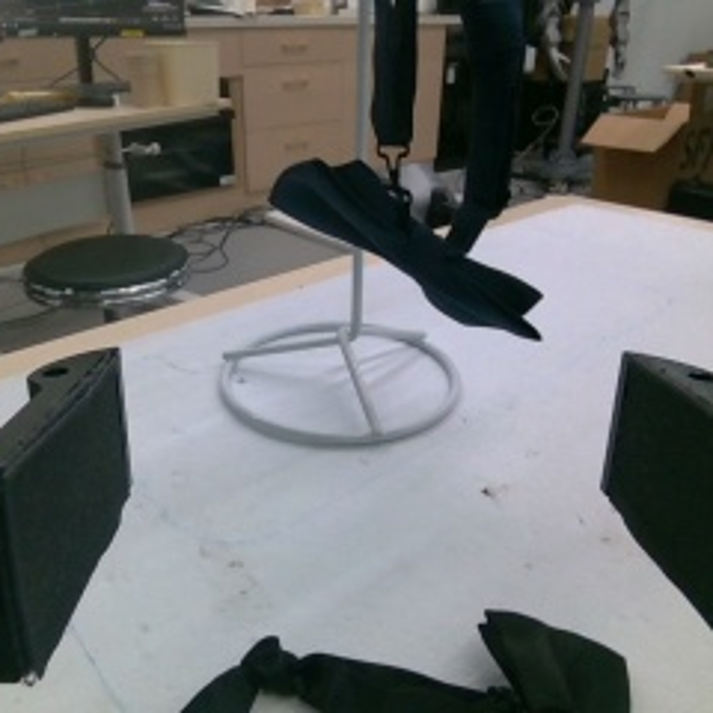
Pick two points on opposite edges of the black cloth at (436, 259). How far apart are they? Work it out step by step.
Physical span: about 10.9 cm
Endpoints: (289, 166), (522, 314)
Span in pixels = sqrt((522 - 289)^2 + (314 - 166)^2) = 276 px
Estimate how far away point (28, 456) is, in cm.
6.9
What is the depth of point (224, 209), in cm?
299.6
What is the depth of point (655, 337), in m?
0.42
